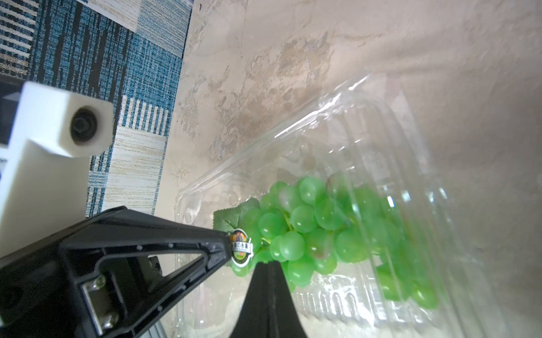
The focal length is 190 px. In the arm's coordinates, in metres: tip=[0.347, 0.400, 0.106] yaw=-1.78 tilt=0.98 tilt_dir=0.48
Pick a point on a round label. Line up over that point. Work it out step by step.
Round label: pixel (241, 245)
Spot straight below the gripper: (317, 260)
Error right in the picture ≈ -0.033 m
Error up in the picture ≈ 0.008 m
Picture right, in the arm's axes = (cos(yaw), sin(yaw)) = (cos(-1.78), sin(-1.78)) = (-0.208, -0.978)
Picture up, in the arm's axes = (-sin(yaw), cos(yaw)) = (0.978, -0.208)
Move = error right · picture right + error up · picture up = -0.033 · (-0.208, -0.978) + 0.008 · (0.978, -0.208) = (0.015, 0.031) m
New position = tip + move = (0.347, 0.400) + (0.015, 0.031) = (0.362, 0.431) m
Length of the move = √(0.015² + 0.031²) = 0.034 m
Lined up before moving (within 0.02 m)? 0.034 ≥ 0.02, so no
